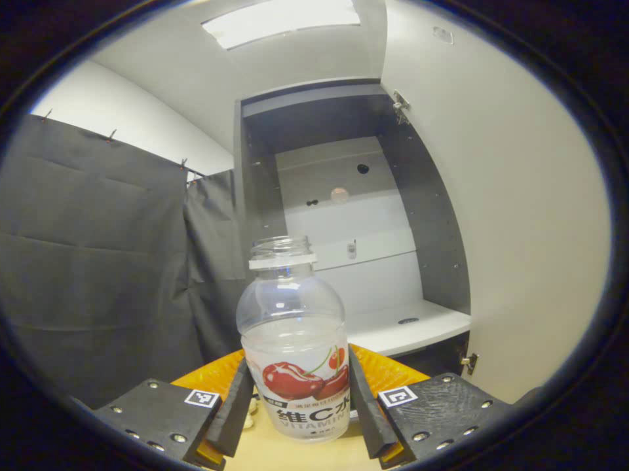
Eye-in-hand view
Need to know the nearer one: the spot at pixel (347,220) or the spot at pixel (263,263).
Answer:
The spot at pixel (263,263).
What's the camera's distance to the spot at pixel (356,305)?
Answer:
Approx. 43.2 cm.
Check: the spot at pixel (415,281) nearer than 87 cm to camera?
Answer:
Yes.
Please report the distance between the lens and the spot at pixel (373,194).
Answer:
Approx. 47.2 cm.
Given 5 cm, is the spot at pixel (348,386) nearer the camera than that?
Answer:
No.
depth from camera for the spot at pixel (306,342)
Answer:
Approx. 8.6 cm.
